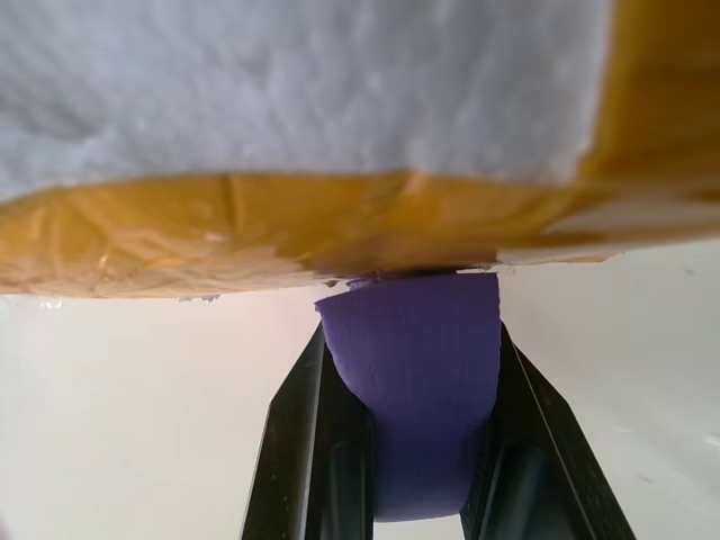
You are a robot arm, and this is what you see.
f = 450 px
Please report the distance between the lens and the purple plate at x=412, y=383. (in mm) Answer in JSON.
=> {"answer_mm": 65}
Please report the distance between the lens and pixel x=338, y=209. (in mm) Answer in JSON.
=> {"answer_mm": 55}
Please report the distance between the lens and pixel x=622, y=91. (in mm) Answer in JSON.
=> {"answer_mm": 46}
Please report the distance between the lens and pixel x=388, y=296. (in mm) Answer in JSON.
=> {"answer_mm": 64}
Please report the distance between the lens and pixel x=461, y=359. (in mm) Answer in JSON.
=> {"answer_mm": 64}
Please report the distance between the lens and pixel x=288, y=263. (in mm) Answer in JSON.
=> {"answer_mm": 62}
